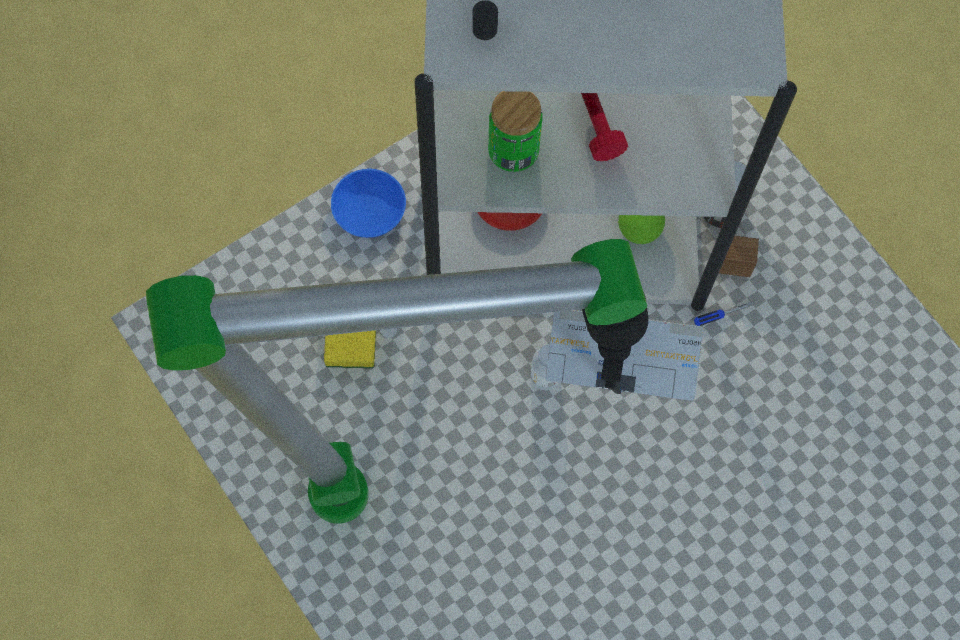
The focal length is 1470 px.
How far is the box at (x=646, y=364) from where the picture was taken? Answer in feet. The box at (x=646, y=364) appears at a camera distance of 5.8 ft.
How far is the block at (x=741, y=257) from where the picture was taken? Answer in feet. The block at (x=741, y=257) appears at a camera distance of 7.1 ft.
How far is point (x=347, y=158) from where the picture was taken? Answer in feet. Point (x=347, y=158) appears at a camera distance of 10.3 ft.
